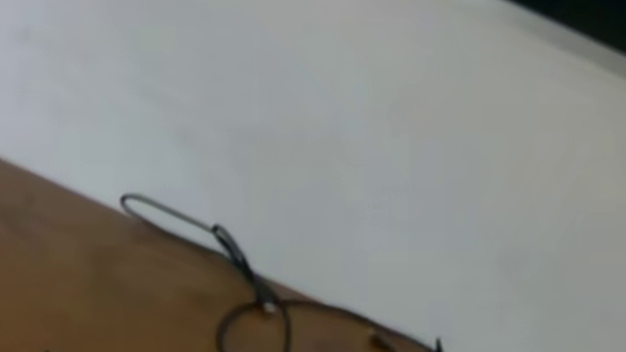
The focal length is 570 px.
depth reading for the white wall at (416, 142): 60.9 cm
lens-to-pixel (425, 281) distance: 63.7 cm
3D dist pixel (512, 69) to the white wall at (416, 142): 12.4 cm
pixel (141, 56) depth estimate: 63.1 cm
pixel (512, 69) range from camera: 58.2 cm
